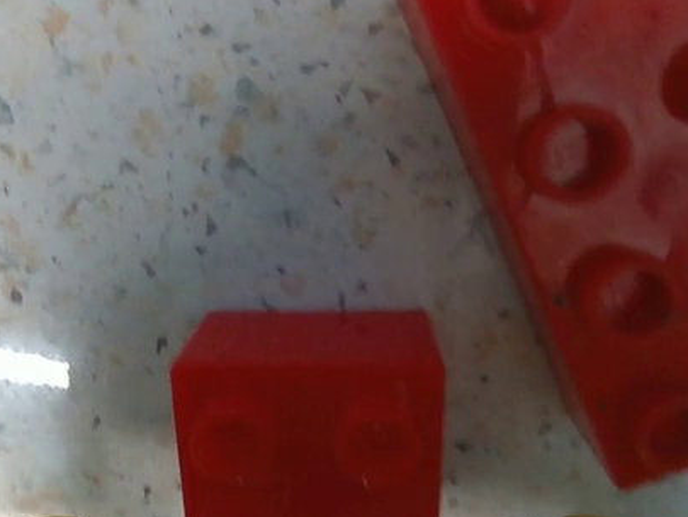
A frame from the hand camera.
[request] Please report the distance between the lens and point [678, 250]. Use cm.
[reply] Approximately 7.0 centimeters.
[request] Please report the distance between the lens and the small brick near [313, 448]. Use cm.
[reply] Approximately 7.4 centimeters.
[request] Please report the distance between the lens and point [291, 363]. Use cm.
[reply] Approximately 7.3 centimeters.
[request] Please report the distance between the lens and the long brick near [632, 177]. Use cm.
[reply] Approximately 6.8 centimeters.
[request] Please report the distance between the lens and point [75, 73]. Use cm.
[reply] Approximately 8.6 centimeters.
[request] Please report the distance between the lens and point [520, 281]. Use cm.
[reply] Approximately 8.3 centimeters.
